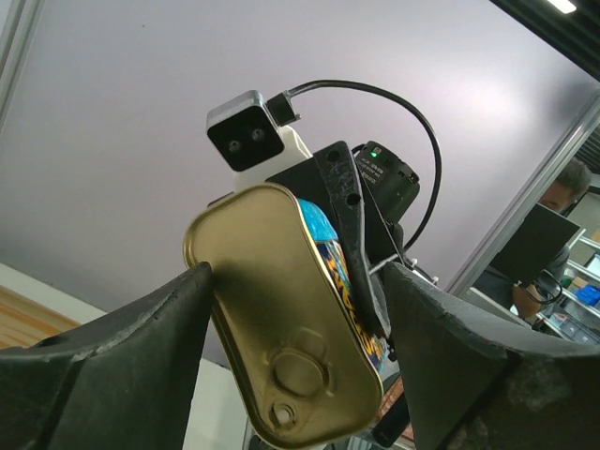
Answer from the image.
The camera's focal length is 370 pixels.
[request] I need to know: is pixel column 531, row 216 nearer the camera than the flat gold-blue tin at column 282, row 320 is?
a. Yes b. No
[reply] b.
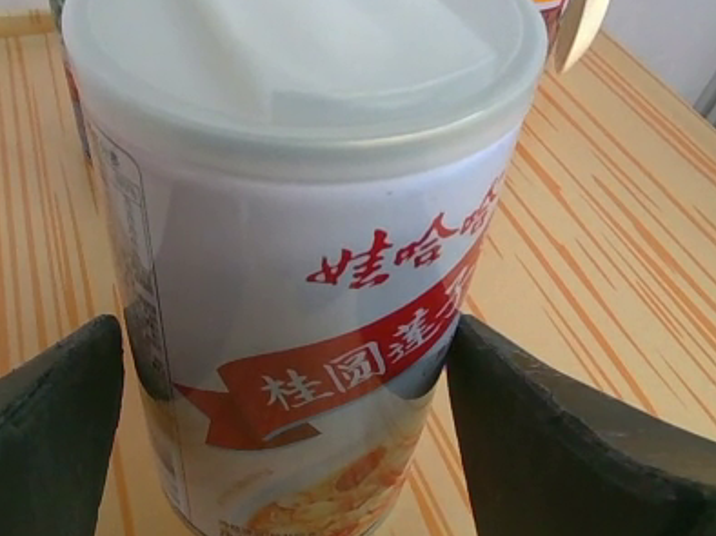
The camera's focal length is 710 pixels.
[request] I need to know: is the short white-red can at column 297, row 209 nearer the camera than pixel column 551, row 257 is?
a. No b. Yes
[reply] b.
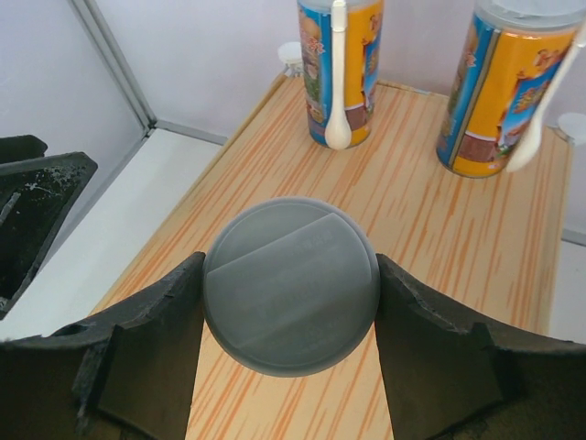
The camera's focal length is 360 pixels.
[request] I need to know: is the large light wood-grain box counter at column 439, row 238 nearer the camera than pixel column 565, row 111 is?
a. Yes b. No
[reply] a.
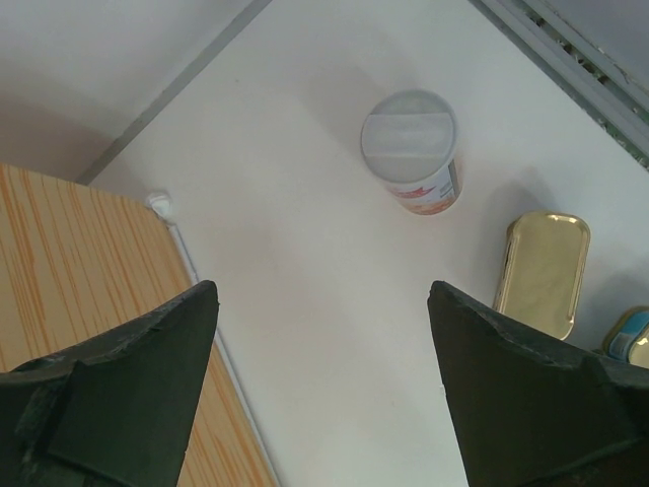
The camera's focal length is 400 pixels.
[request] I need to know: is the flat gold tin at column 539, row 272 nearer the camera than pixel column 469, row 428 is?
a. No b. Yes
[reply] a.
